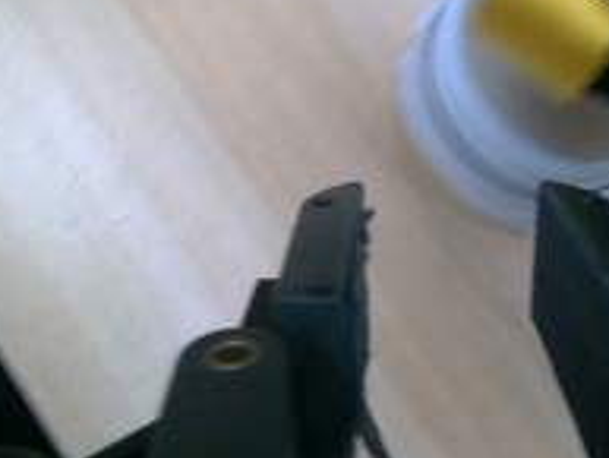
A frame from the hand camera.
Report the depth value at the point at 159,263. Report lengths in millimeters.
Somewhere near 193 millimeters.
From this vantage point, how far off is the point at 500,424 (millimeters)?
About 177 millimeters.
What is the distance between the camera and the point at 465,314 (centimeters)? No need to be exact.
I'd say 18 centimeters.
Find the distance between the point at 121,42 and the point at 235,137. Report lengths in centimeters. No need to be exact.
~4 centimeters
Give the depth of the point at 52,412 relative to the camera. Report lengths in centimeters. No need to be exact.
It's 19 centimeters away.
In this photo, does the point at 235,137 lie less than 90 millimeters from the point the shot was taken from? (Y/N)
N
